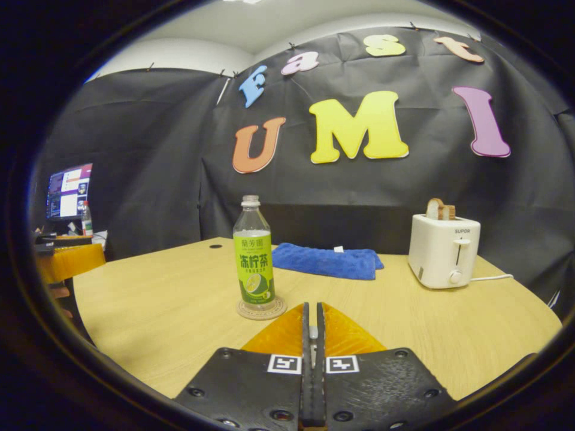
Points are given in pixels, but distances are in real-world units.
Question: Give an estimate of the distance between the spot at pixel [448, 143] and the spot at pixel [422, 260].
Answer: The segment joining the spot at pixel [448, 143] and the spot at pixel [422, 260] has a length of 456 mm.

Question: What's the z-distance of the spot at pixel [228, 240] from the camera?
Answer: Looking through the camera, the spot at pixel [228, 240] is about 1006 mm away.

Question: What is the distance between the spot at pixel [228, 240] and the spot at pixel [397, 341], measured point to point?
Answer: Measured in 3D, the distance from the spot at pixel [228, 240] to the spot at pixel [397, 341] is 946 mm.

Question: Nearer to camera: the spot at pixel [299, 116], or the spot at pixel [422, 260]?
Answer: In the comparison between the spot at pixel [299, 116] and the spot at pixel [422, 260], the closer to the camera is the spot at pixel [422, 260].

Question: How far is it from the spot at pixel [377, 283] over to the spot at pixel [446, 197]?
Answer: The spot at pixel [377, 283] and the spot at pixel [446, 197] are 407 mm apart.

